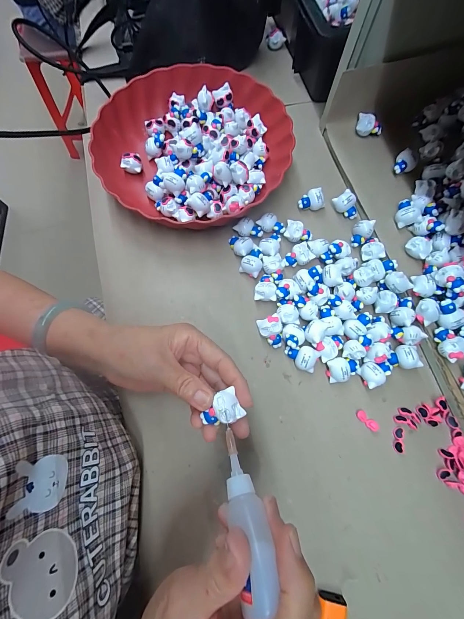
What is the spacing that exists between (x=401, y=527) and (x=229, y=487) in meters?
0.207

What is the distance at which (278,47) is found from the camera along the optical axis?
459mm

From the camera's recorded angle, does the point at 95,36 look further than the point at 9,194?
No

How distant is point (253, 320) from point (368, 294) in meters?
0.130

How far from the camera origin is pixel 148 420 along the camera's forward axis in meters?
0.282

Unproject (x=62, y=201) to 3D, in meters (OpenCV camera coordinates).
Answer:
(-0.981, -0.628, 1.583)

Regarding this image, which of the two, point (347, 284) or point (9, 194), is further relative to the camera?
point (9, 194)

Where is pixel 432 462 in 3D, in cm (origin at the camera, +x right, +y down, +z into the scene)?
(20.2, 15.4, 27.5)

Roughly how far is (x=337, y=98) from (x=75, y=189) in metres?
1.649

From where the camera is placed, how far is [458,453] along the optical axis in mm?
273

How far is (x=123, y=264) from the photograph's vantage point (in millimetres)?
340

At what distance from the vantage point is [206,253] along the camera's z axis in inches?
13.46

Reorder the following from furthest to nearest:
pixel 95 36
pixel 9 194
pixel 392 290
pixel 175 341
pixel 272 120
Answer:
1. pixel 9 194
2. pixel 95 36
3. pixel 272 120
4. pixel 392 290
5. pixel 175 341

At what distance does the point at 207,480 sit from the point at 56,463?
142 millimetres

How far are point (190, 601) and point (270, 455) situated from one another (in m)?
0.144

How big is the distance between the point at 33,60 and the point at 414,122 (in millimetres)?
1262

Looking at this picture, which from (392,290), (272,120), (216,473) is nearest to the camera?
(216,473)

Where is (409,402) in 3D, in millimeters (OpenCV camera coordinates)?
(190, 99, 291)

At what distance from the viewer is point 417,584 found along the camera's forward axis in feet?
0.797

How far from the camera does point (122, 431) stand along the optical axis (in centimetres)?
24.8

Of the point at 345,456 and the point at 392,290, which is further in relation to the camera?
the point at 392,290

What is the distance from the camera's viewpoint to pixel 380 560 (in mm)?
250

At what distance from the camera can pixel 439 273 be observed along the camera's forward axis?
0.289m
